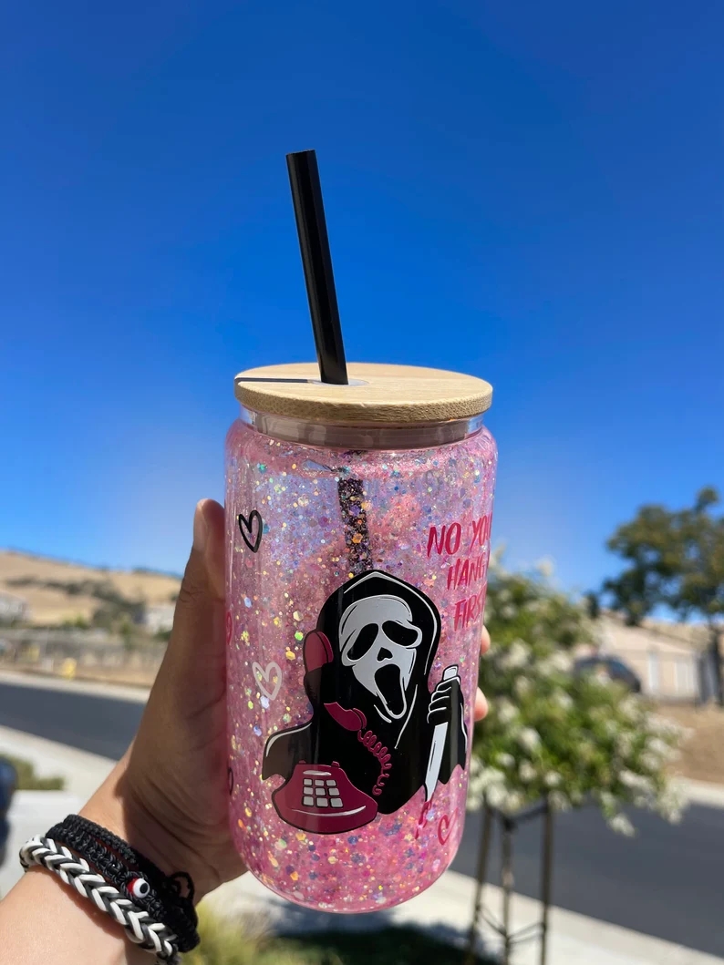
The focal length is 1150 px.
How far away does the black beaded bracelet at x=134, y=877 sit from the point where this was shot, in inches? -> 14.0 inches.
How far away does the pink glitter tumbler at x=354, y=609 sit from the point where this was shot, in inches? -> 11.8 inches.
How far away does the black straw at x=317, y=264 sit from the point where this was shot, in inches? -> 12.6 inches.
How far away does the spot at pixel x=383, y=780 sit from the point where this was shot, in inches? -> 12.2 inches.
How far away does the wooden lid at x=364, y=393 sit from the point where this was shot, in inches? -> 12.1 inches.
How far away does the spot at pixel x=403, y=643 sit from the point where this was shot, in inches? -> 12.0 inches.
